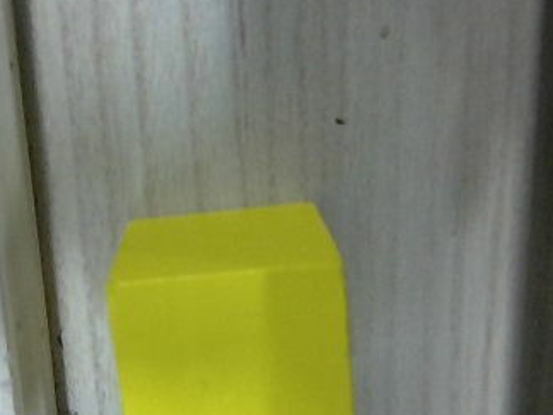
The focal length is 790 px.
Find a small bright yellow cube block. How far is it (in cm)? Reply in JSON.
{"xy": [227, 303], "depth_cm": 16.1}
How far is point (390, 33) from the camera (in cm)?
19.6
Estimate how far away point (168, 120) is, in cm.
20.1
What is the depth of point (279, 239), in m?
0.177
